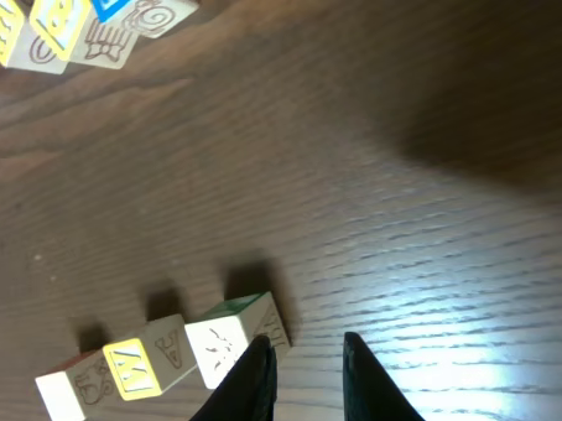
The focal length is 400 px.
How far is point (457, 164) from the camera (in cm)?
14.1
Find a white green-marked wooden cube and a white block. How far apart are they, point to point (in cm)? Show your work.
White green-marked wooden cube: pixel (244, 317), depth ≈ 16.3 cm
White block: pixel (76, 385), depth ≈ 22.1 cm
Gap across the image ≈ 11.4 cm
Depth gap = 22.1 - 16.3 = 5.8 cm
Distance = √(gap across the image² + depth gap²) = √(11.4² + 5.8²) = 12.8 cm
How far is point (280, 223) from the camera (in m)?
0.176
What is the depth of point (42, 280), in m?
0.260
